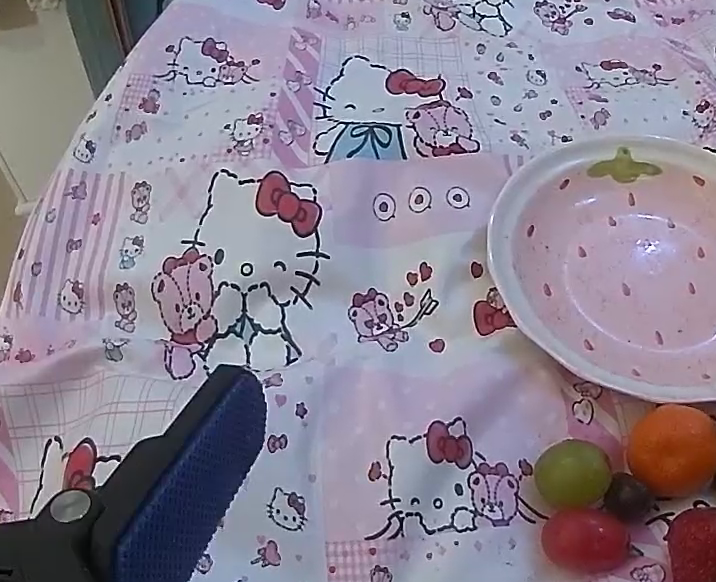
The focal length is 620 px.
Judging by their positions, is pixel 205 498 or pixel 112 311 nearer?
pixel 205 498

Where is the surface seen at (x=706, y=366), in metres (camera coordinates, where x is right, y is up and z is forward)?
(0.178, -0.045, 0.284)

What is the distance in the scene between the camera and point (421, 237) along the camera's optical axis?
35.3 centimetres

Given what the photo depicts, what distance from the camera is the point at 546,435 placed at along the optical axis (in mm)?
274

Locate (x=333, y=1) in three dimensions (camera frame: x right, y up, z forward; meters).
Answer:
(-0.032, 0.253, 0.508)

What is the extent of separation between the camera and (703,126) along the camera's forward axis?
376 mm

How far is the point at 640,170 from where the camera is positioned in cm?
36.6

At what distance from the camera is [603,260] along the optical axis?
1.121ft

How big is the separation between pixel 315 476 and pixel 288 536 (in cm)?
3.1

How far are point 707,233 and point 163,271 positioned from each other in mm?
330

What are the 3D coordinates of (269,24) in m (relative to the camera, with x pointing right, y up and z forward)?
(-0.081, 0.211, 0.469)

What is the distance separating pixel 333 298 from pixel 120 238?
13.6 cm

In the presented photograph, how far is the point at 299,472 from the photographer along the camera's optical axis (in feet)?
0.873

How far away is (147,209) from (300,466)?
0.611 ft

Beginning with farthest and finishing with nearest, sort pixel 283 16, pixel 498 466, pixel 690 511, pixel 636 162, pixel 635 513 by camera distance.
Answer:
pixel 283 16, pixel 636 162, pixel 498 466, pixel 635 513, pixel 690 511

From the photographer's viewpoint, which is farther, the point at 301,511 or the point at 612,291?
the point at 612,291

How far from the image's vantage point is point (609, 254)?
345 mm

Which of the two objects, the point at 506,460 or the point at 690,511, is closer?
the point at 690,511

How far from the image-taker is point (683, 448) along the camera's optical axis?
0.764 ft

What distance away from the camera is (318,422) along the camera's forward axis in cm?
27.9

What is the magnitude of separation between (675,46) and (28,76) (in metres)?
0.827

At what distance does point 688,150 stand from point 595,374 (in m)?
0.188

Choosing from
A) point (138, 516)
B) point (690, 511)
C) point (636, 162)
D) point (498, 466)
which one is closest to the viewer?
point (138, 516)
